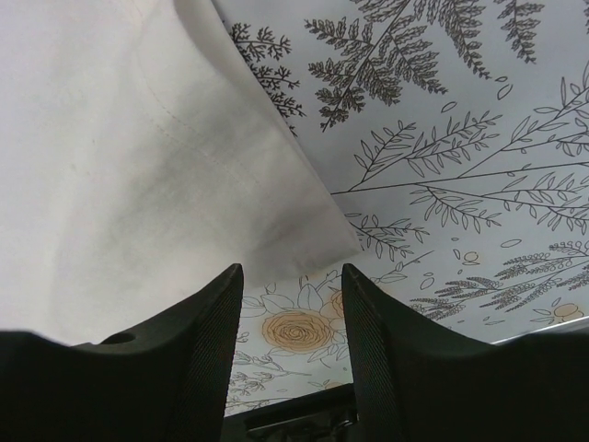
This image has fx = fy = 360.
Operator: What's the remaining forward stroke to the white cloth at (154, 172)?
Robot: around 0.8 inches
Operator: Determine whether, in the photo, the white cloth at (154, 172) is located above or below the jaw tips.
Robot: above
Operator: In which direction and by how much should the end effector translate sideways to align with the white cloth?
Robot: left 2.0 inches
